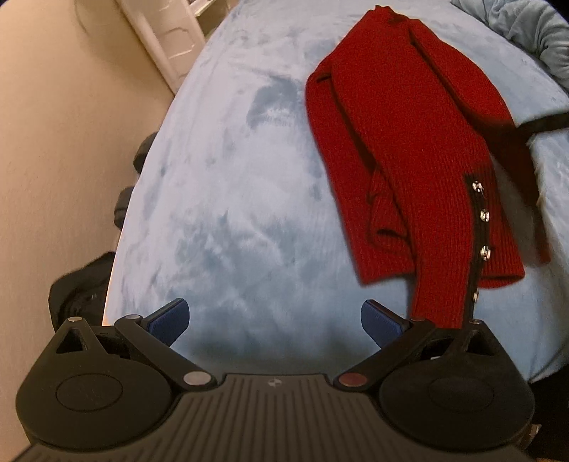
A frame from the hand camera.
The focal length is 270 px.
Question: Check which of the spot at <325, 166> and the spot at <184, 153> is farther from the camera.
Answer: spot at <184, 153>

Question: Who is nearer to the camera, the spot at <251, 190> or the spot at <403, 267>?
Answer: spot at <403, 267>

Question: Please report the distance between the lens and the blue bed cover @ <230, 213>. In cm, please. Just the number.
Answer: 29.8

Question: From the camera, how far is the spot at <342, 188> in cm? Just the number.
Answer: 27.2

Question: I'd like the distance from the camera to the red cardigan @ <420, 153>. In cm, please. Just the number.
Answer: 26.5

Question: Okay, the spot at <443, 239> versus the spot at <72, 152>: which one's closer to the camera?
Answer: spot at <443, 239>

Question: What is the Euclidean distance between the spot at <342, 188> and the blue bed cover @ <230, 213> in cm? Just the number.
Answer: 12.7

